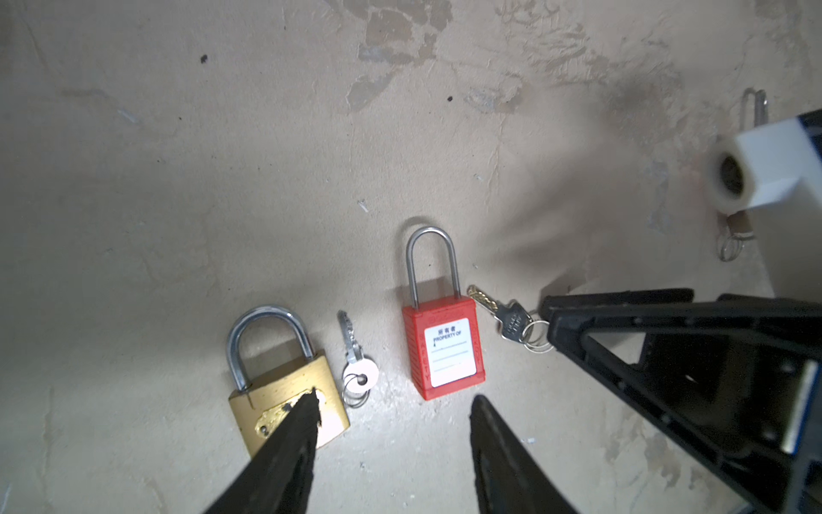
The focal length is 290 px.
**How much left-right adjustment before the fingers are lined up with the small silver key seen at 356,356?**
left 2.0 cm

**does the gripper need to shift left to line up with the red padlock seen at 444,352
Write 1 for yes and 0 for no.**
0

**Compute the distance along the gripper's forward axis from the finger tips to the red padlock seen at 444,352.**
5.6 cm

